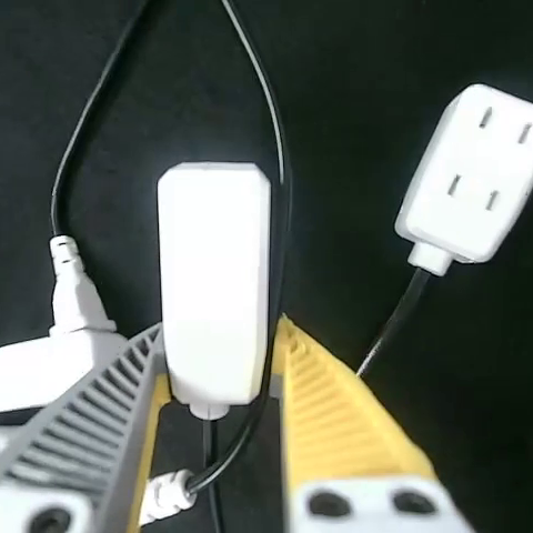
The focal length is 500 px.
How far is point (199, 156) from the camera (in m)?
0.188
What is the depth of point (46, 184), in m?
0.196
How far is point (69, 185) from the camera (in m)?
0.195
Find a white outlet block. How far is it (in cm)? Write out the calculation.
Pixel: (475, 179)
Endpoints: (427, 271), (515, 96)
Size in pixels = √((515 - 427)² + (271 - 96)²) = 196 px
Actual size ≈ 5.8 cm
Depth = focal length · actual size / size in pixels = 500 · 5.8 / 196 = 14.8 cm
